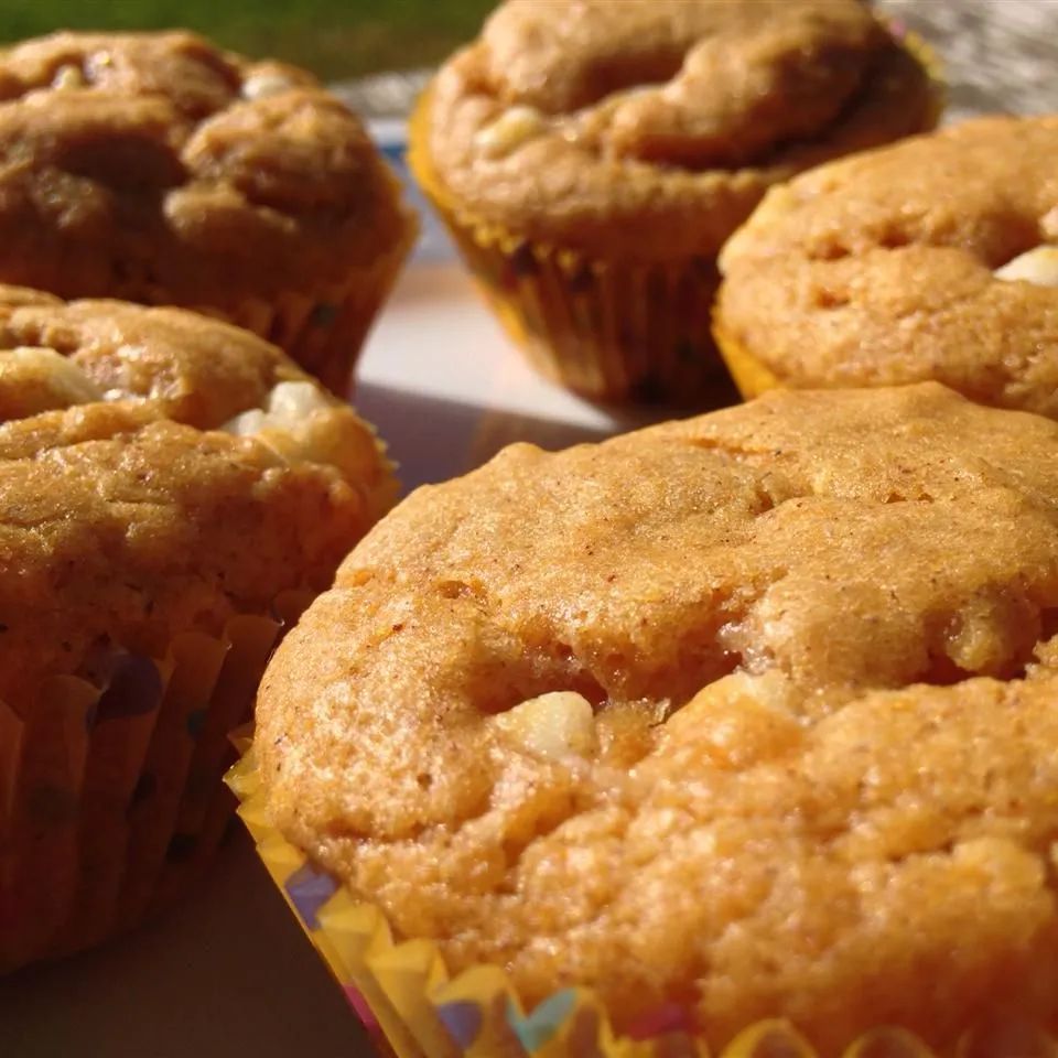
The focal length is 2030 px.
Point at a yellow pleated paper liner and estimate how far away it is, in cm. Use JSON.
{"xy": [602, 297], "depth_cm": 25.9}
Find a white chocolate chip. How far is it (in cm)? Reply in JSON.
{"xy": [552, 725], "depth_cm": 15.8}
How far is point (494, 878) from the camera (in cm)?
15.0
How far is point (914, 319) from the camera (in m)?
0.206
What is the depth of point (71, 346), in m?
0.204
